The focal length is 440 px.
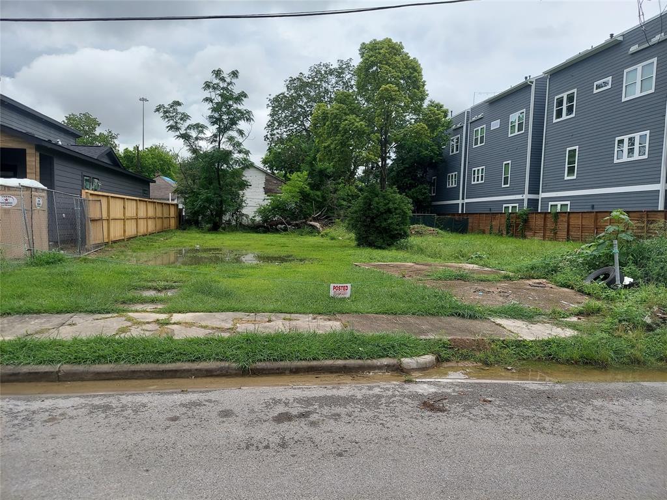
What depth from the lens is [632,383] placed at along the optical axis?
16.5ft

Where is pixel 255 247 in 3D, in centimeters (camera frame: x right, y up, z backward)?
(-345, 13, -1914)

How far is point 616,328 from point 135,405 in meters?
6.68

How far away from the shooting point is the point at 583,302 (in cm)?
822

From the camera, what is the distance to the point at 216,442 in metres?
3.32

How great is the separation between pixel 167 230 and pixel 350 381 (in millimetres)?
25934

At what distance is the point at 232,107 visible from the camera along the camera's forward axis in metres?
30.2

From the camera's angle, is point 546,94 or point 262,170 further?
point 262,170

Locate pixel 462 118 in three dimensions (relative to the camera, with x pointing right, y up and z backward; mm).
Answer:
(10875, 11094, -36594)

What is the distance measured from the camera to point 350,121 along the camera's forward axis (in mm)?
21781

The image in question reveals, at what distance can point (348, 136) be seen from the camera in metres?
22.1

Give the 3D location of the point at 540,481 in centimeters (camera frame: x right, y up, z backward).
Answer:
(139, -155, -291)

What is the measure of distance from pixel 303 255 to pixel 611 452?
12566 mm

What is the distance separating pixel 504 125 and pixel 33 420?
107ft

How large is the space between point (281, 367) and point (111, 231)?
1419 cm

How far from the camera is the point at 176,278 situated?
9.42 metres

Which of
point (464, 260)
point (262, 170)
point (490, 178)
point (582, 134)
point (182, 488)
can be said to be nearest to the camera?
point (182, 488)

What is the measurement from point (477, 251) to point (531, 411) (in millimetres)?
12680

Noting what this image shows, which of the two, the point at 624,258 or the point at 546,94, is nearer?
the point at 624,258

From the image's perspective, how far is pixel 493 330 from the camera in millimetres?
6445

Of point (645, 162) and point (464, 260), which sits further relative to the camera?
point (645, 162)

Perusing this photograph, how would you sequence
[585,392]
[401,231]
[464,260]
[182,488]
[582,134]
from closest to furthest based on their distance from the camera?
[182,488], [585,392], [464,260], [401,231], [582,134]

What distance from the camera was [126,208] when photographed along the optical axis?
60.4 feet
